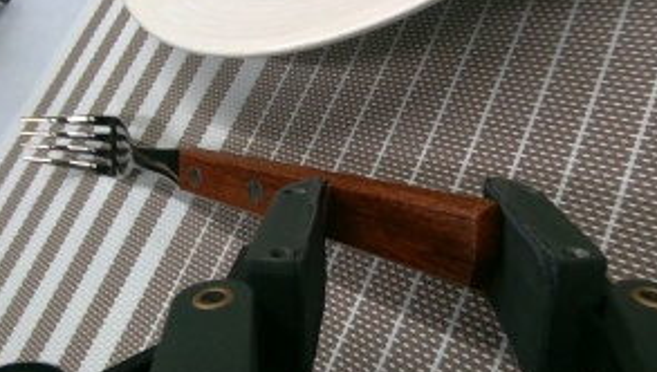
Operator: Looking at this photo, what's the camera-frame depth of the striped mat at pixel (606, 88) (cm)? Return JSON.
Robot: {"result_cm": 11.9}
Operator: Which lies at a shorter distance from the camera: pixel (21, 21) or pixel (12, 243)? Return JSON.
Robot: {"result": "pixel (12, 243)"}
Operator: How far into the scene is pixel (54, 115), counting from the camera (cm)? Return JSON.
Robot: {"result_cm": 24.4}
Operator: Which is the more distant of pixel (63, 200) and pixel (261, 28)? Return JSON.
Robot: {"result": "pixel (63, 200)"}
